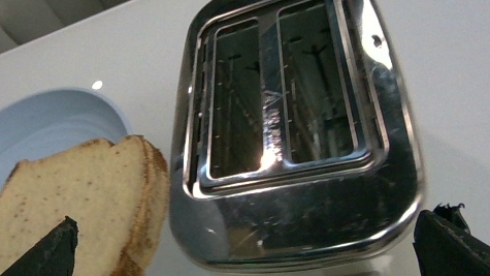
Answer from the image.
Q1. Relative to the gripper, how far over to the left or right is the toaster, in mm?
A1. Right 52 mm

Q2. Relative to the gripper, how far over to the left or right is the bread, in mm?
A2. Left 46 mm

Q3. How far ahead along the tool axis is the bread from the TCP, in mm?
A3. 74 mm

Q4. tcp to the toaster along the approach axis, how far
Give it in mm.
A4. 124 mm

